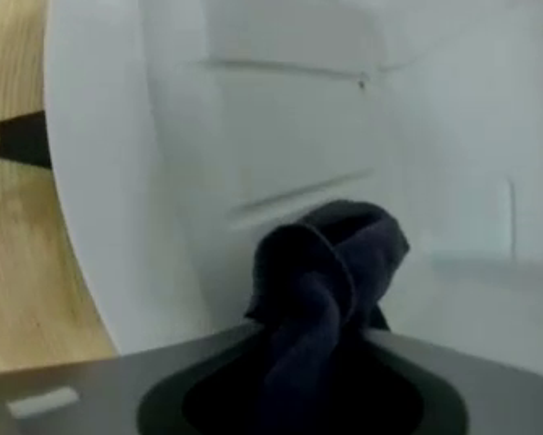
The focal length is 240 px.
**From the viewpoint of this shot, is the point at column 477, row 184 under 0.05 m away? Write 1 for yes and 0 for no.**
0

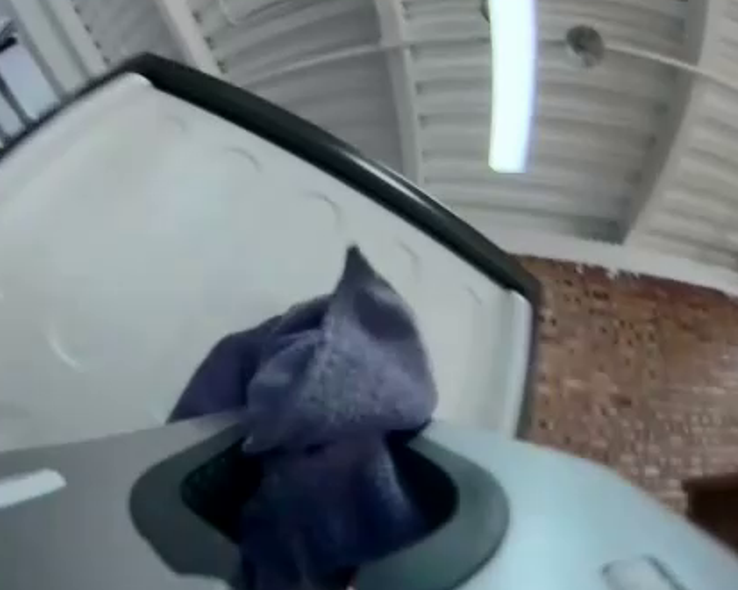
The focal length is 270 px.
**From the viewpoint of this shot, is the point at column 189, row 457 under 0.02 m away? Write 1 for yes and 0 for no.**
0

